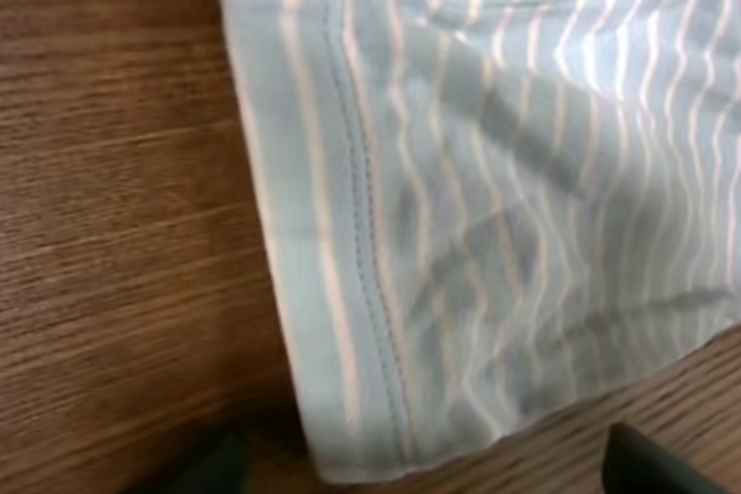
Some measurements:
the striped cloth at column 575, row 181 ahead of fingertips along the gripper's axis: 5.6 cm
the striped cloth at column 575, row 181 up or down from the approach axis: up
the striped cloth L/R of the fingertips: right
